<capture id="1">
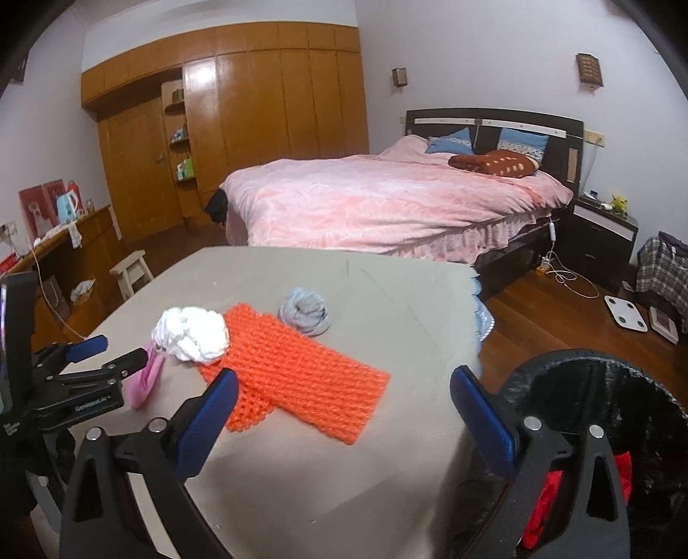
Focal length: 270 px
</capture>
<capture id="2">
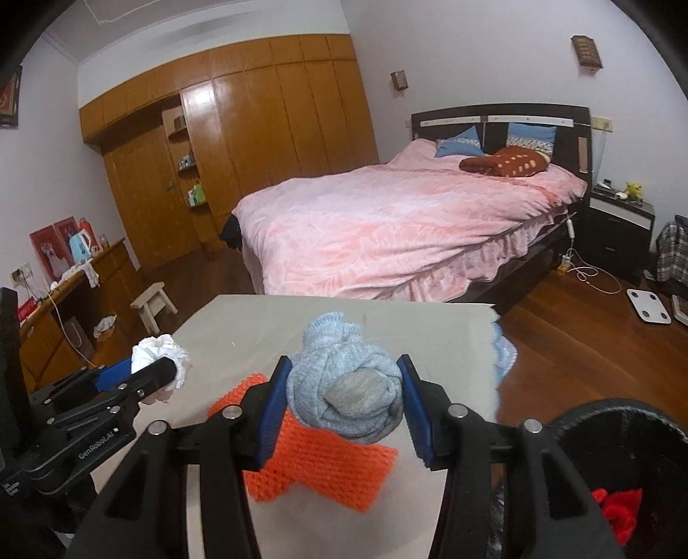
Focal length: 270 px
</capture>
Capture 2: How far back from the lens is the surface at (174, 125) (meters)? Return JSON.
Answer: {"result_m": 2.19}
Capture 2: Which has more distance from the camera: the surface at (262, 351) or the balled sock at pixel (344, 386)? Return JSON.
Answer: {"result": "surface at (262, 351)"}
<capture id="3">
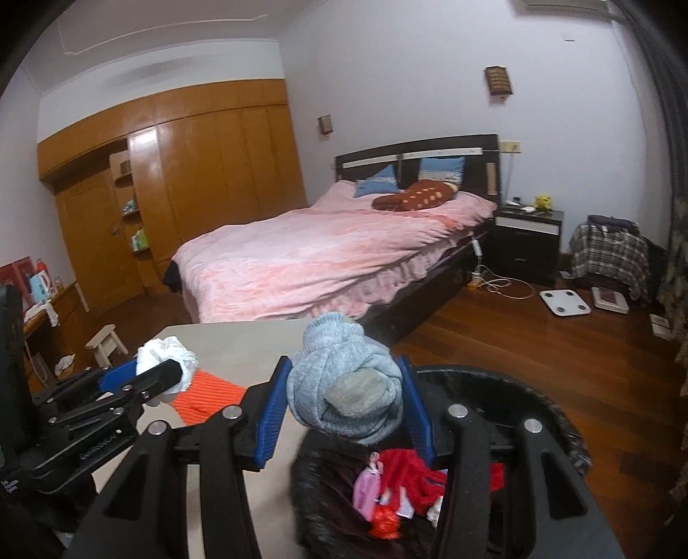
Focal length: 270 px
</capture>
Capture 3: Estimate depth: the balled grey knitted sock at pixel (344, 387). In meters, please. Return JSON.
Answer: {"result_m": 0.10}
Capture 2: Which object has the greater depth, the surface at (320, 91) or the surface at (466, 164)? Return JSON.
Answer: {"result": "surface at (320, 91)"}
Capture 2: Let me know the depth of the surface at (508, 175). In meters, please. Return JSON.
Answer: {"result_m": 1.12}
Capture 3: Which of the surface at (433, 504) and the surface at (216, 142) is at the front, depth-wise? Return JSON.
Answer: {"result": "surface at (433, 504)"}
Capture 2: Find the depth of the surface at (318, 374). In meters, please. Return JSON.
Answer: {"result_m": 0.11}
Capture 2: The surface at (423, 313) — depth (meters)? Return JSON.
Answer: {"result_m": 0.38}
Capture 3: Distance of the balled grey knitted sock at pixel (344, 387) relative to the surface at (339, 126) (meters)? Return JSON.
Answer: {"result_m": 3.33}
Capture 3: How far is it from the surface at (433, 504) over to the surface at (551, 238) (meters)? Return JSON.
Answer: {"result_m": 1.68}
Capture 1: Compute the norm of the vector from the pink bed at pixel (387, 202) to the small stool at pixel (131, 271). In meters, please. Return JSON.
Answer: {"result_m": 1.77}
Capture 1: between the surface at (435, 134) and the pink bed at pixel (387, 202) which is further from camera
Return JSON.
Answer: {"result": "surface at (435, 134)"}
